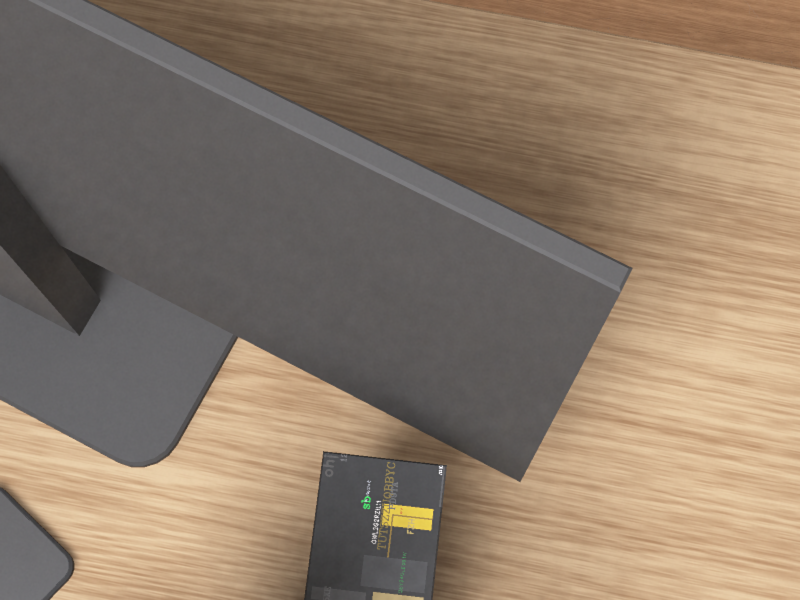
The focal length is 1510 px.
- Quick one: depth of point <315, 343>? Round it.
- approx. 28 in
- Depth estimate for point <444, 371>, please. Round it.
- approx. 25 in
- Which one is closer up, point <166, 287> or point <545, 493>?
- point <166, 287>
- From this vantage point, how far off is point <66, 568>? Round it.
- approx. 34 in
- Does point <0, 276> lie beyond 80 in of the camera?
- no
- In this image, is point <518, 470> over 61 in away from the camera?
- no
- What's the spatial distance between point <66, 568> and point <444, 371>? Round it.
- approx. 14 in
